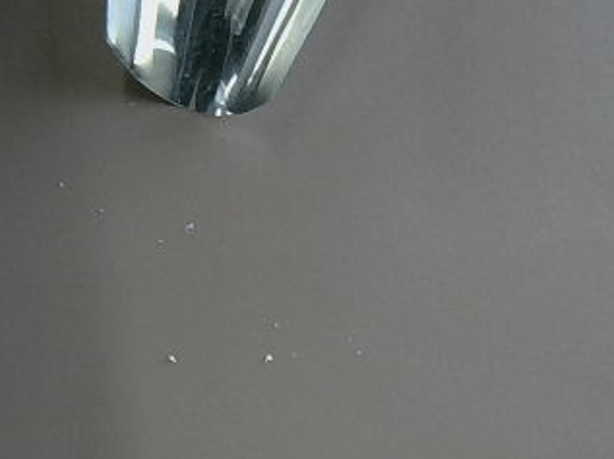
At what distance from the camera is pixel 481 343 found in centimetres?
37.7

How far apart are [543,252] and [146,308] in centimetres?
16.9

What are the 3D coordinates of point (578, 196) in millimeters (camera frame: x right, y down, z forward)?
(116, -14, 378)

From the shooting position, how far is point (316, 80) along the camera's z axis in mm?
377

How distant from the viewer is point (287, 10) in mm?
356

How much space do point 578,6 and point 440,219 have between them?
0.107 meters

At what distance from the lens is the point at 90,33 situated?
37.6 cm

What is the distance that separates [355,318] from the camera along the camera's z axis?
376 millimetres

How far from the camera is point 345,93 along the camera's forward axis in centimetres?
37.7

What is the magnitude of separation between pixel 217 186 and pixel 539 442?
0.175 meters

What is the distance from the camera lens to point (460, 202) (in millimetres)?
377

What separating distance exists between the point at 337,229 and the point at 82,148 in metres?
0.109

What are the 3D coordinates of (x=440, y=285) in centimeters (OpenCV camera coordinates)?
(5.7, 2.4, 37.7)

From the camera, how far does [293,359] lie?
375mm

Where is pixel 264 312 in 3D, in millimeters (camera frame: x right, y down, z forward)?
(-18, 35, 375)

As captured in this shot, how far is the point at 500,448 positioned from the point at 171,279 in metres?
0.157

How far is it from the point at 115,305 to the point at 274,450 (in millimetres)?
90

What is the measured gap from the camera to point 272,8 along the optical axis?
35.6 cm
